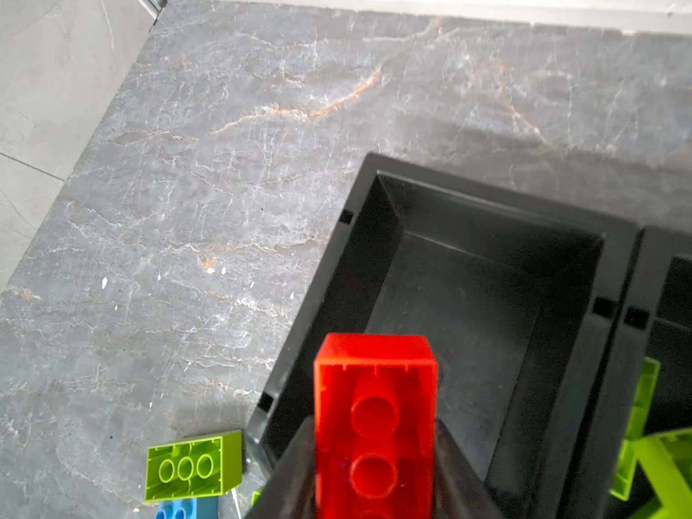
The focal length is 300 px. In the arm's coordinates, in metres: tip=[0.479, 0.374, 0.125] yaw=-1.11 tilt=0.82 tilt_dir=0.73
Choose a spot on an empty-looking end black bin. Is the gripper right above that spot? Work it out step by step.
Empty-looking end black bin: pixel (489, 195)
Going straight down, the gripper lands at: (372, 431)
Offset right in the picture ≈ 0.046 m
Offset up in the picture ≈ 0.084 m
Picture right, in the arm's axes = (cos(yaw), sin(yaw)) = (cos(-1.11), sin(-1.11)) = (0.445, -0.896)
Picture up, in the arm's axes = (-sin(yaw), cos(yaw)) = (0.896, 0.445)
Move = offset right × picture right + offset up × picture up = 0.046 × (0.445, -0.896) + 0.084 × (0.896, 0.445) = (0.096, -0.004) m
Target = tip + move = (0.479, 0.374) + (0.096, -0.004) = (0.575, 0.370) m
Length of the move = √(0.096² + (-0.004)²) = 0.096 m
Lined up (within 0.02 m)? 0.096 ≥ 0.02, so no
